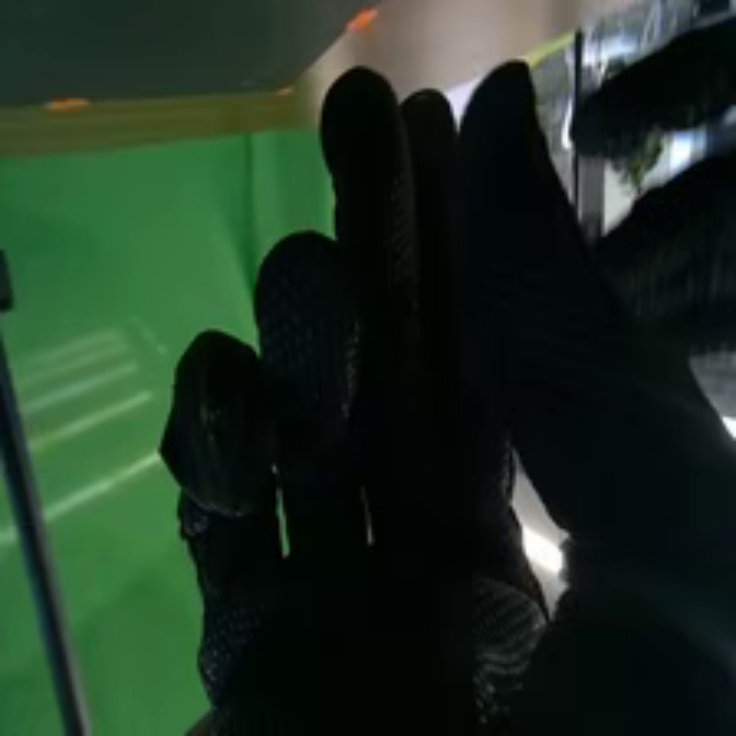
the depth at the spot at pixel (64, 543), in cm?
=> 103.3 cm
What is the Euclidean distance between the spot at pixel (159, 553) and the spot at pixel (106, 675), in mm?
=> 240 mm
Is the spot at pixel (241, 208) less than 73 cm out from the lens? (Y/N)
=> N
